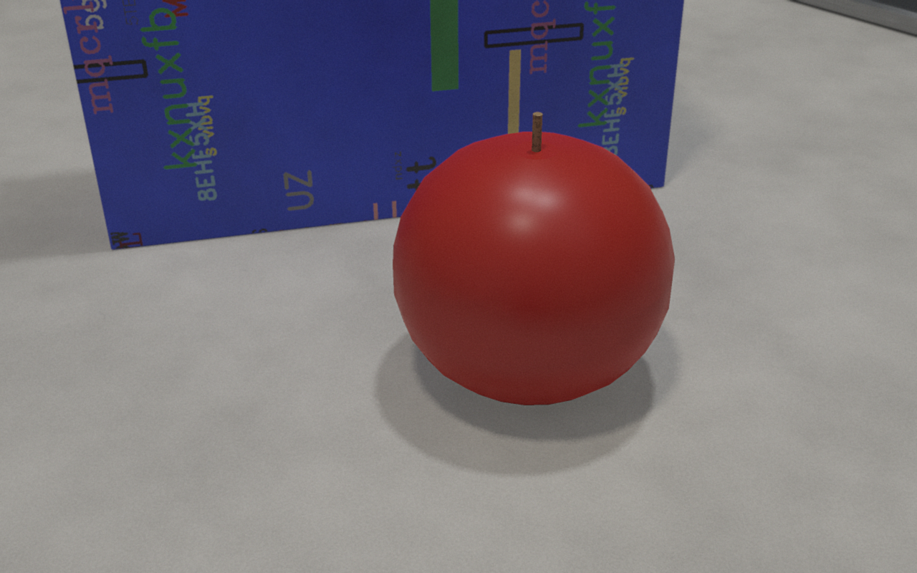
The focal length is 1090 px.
- What distance separates pixel (825, 532) from the camera?
- About 268 millimeters.
- How far from the camera would you say pixel (393, 543) is?
- About 265 millimeters.
- ok so pixel (87, 160) and pixel (665, 416), which one is further away from the camera in this shot
- Pixel (87, 160).
- How far away does pixel (136, 22) sit from the point where this was shot?
- About 344 millimeters.
- Estimate the camera's range to pixel (445, 295).
- About 275 millimeters.
- the depth at pixel (189, 415)?
- About 307 millimeters.
